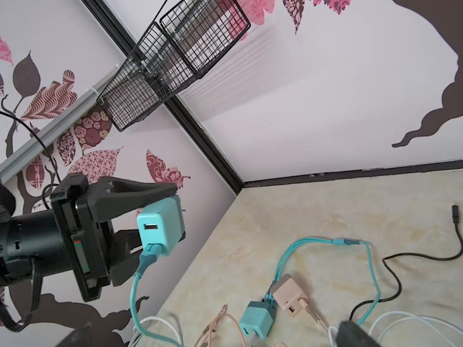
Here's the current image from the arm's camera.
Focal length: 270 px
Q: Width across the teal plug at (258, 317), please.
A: Approx. 4.4 cm.
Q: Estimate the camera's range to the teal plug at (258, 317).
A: Approx. 41.8 cm.
